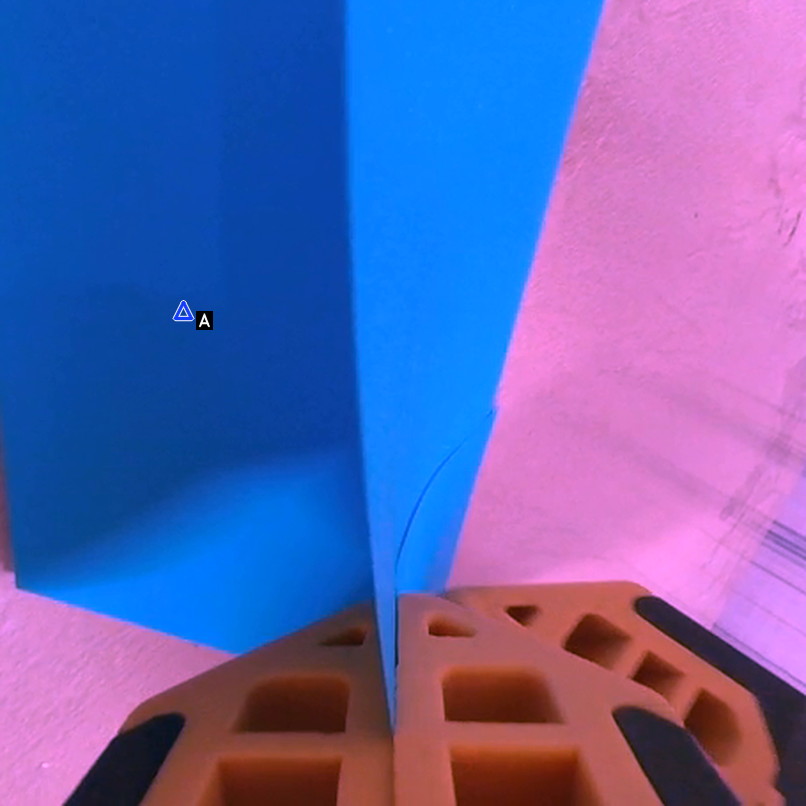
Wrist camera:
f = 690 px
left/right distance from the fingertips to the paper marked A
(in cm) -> My estimate is 2.4 cm left.
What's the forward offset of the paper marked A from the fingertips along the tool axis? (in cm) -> Close to 0.6 cm.
